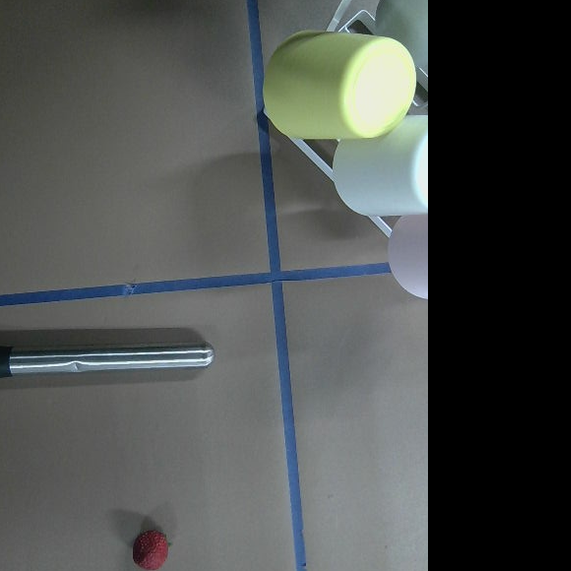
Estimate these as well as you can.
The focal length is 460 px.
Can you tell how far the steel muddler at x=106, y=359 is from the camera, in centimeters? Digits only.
39.1
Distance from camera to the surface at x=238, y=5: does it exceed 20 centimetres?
Yes
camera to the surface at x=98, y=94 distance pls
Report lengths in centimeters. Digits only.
40.9
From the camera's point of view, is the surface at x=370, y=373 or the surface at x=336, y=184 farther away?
surface at x=370, y=373
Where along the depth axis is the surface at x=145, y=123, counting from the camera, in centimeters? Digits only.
41.2
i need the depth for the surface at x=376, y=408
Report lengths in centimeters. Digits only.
42.7
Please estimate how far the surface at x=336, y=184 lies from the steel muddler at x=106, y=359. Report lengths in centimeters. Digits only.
23.5
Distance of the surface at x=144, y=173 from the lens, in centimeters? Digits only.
41.2
